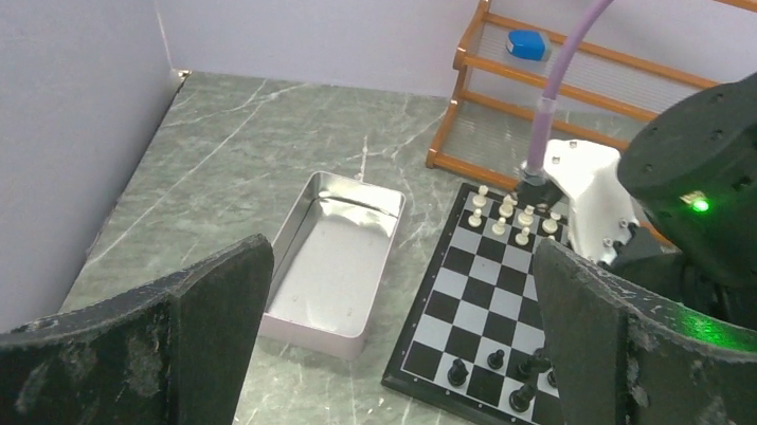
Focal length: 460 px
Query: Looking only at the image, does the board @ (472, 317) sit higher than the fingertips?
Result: No.
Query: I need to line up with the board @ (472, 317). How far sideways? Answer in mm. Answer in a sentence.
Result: Lining my fingers up with the board @ (472, 317) takes a sideways move of 60 millimeters to the right.
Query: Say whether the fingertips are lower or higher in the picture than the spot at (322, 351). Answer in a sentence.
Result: The fingertips are higher in the picture.
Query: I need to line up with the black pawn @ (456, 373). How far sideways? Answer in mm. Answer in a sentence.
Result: Lining my fingers up with the black pawn @ (456, 373) takes a sideways move of 40 millimeters to the right.
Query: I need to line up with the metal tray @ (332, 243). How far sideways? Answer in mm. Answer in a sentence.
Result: Lining my fingers up with the metal tray @ (332, 243) takes a sideways move of 98 millimeters to the left.
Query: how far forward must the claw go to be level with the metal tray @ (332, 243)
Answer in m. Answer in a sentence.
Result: The remaining forward travel before the fingers are even with the metal tray @ (332, 243) is 0.208 meters.
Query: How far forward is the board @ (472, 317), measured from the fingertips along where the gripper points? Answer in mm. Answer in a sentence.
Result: The gripper's remaining advance to be level with the board @ (472, 317) is 119 millimeters.
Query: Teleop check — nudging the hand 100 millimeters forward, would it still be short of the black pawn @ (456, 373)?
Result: no
